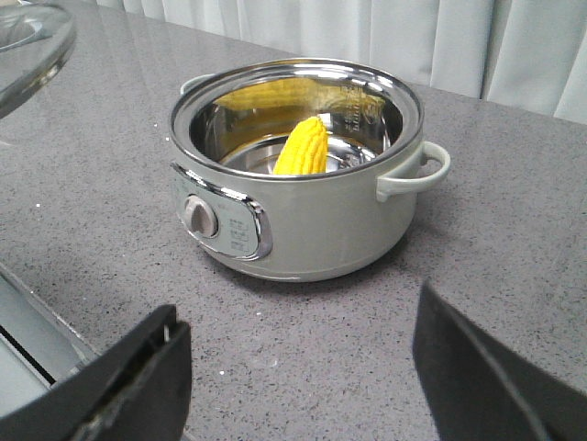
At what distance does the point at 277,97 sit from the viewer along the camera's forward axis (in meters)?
0.523

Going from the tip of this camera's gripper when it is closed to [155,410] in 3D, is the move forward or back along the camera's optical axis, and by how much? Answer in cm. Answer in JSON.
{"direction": "back", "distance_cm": 2.3}

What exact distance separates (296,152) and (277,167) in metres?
0.025

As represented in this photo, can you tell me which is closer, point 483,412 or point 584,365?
point 483,412

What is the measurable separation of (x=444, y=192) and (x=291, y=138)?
202 mm

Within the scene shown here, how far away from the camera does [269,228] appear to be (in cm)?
36.5

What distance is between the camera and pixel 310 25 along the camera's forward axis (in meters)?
0.850

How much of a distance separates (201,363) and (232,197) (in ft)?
0.461

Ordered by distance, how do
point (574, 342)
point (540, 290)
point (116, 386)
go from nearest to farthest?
point (116, 386) < point (574, 342) < point (540, 290)

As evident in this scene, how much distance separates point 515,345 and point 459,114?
1.337ft

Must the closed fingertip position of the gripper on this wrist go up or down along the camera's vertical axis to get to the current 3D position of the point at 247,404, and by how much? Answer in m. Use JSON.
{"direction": "down", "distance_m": 0.116}

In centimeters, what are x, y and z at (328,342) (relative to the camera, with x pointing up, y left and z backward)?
(-11.3, -3.3, -38.5)

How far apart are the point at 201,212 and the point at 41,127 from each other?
47.0cm

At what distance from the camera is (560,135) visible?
628 mm

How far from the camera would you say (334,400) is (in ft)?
1.132

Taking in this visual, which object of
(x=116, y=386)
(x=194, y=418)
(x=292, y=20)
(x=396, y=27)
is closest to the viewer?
(x=116, y=386)

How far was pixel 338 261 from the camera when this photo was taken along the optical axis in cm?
39.6

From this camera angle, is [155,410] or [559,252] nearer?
[155,410]

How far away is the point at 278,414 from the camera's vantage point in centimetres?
33.8

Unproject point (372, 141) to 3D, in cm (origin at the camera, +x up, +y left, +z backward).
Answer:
(7.6, -9.1, -50.1)

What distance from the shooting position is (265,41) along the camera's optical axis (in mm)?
938

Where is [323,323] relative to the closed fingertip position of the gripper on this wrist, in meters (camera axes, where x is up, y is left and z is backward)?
(-0.069, -0.026, -0.283)

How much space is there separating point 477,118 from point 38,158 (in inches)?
24.90

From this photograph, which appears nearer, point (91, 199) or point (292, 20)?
point (91, 199)

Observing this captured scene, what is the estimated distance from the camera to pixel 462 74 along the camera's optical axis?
2.342ft

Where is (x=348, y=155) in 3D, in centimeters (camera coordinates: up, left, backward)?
(6.2, -6.6, -51.6)

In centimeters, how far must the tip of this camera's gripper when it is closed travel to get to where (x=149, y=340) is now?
4.0
